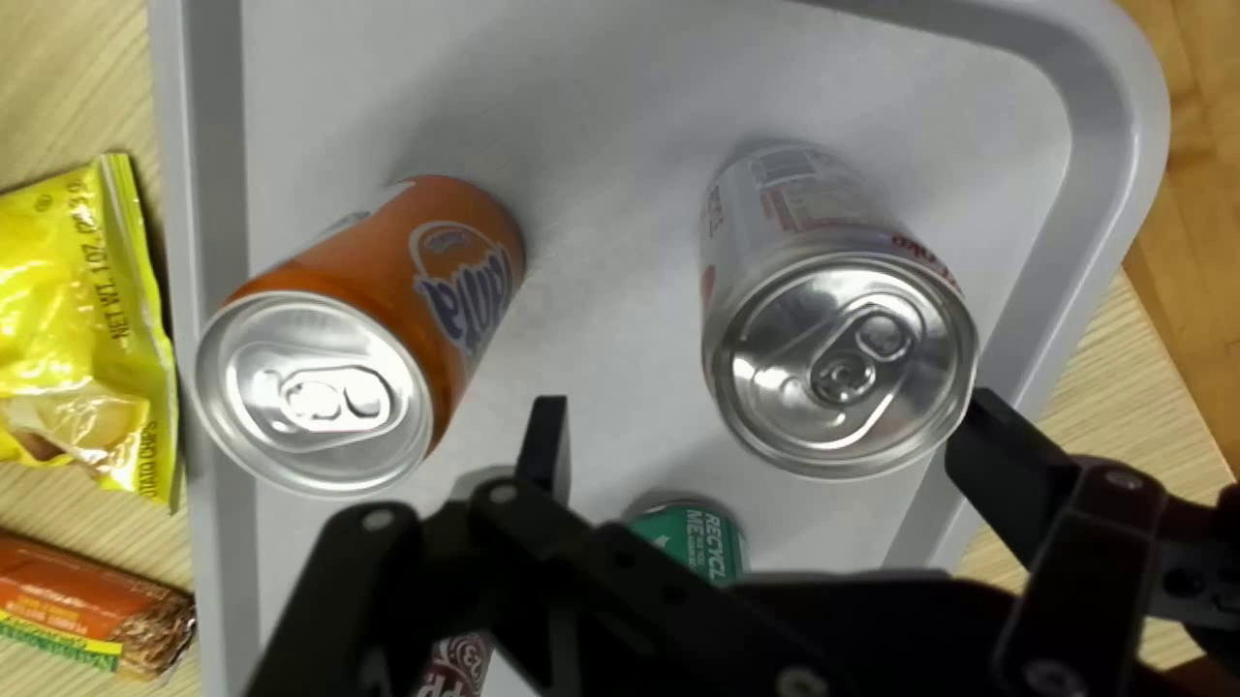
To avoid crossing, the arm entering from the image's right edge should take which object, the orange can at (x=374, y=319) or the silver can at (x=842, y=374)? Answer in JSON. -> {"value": "the silver can"}
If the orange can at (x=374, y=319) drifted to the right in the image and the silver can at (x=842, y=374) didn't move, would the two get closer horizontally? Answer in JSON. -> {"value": "yes"}
